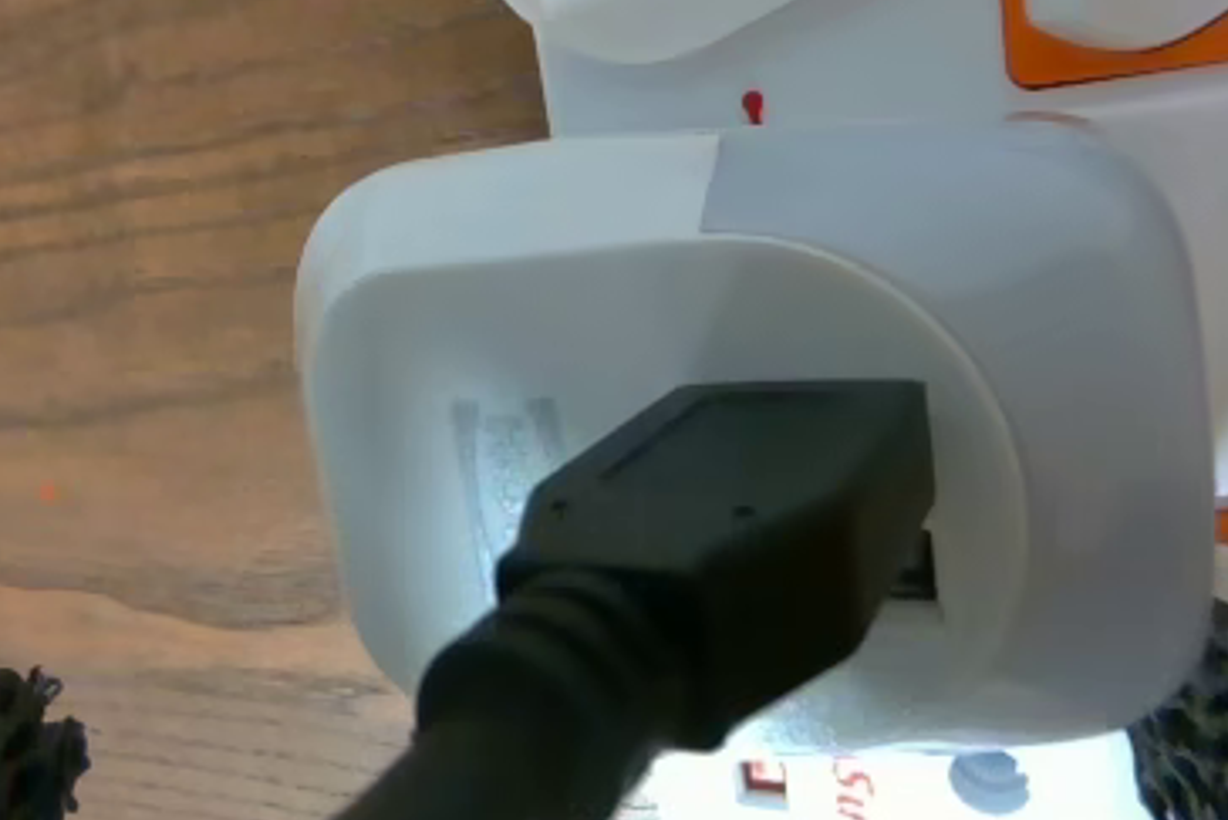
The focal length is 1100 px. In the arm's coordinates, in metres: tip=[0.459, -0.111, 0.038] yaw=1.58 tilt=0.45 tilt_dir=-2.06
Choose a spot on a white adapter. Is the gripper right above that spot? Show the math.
White adapter: at (554, 278)
Going straight down, the gripper lands at: (708, 524)
Offset right in the picture: about 0.004 m
Offset up in the picture: about 0.042 m
Picture right, in the arm's axes = (cos(yaw), sin(yaw)) = (cos(1.58), sin(1.58)) = (-0.009, 1.000)
Picture up, in the arm's axes = (-sin(yaw), cos(yaw)) = (-1.000, -0.009)
Move = offset right * picture right + offset up * picture up = 0.004 * (-0.009, 1.000) + 0.042 * (-1.000, -0.009) = (-0.042, 0.004) m
New position = tip + move = (0.459, -0.111) + (-0.042, 0.004) = (0.417, -0.107) m
Length of the move = sqrt((-0.042)^2 + 0.004^2) = 0.042 m
Lined up (within 0.02 m)? 0.042 >= 0.02, so no
